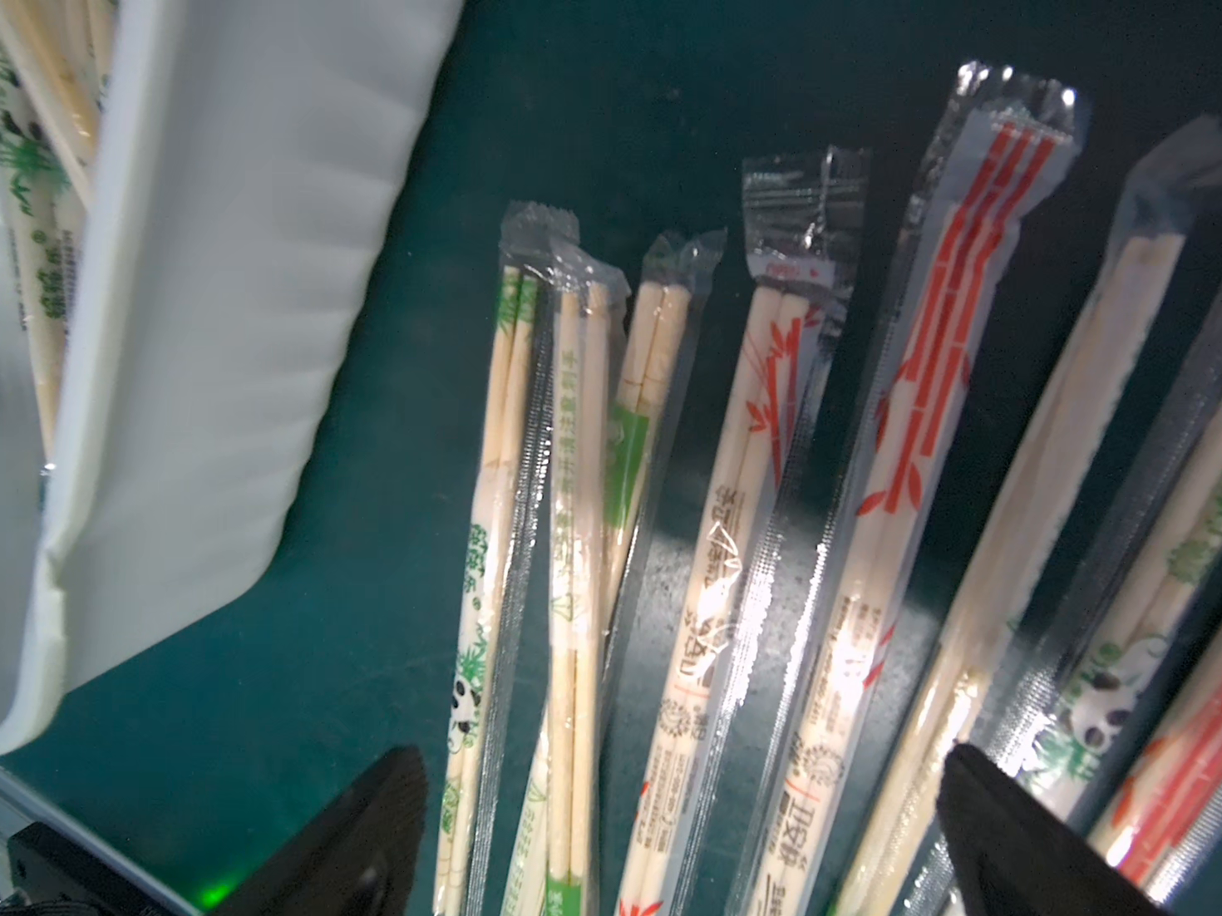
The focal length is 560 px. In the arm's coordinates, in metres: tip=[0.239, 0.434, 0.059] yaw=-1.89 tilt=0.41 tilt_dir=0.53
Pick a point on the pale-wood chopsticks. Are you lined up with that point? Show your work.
Pale-wood chopsticks: at (724, 554)
Going straight down, the gripper lands at: (727, 665)
Offset right in the image ≈ -0.001 m
Offset up in the image ≈ 0.026 m
Image right, in the arm's axes = (cos(yaw), sin(yaw)) = (cos(-1.89), sin(-1.89)) = (-0.314, -0.949)
Image up, in the arm's axes = (-sin(yaw), cos(yaw)) = (0.949, -0.314)
Move = offset right · image right + offset up · image up = -0.001 · (-0.314, -0.949) + 0.026 · (0.949, -0.314) = (0.025, -0.007) m
Target = tip + move = (0.239, 0.434) + (0.025, -0.007) = (0.264, 0.427) m
Distance to move = √(0.025² + (-0.007)²) = 0.026 m
Lined up (within 0.02 m)? 0.026 ≥ 0.02, so no
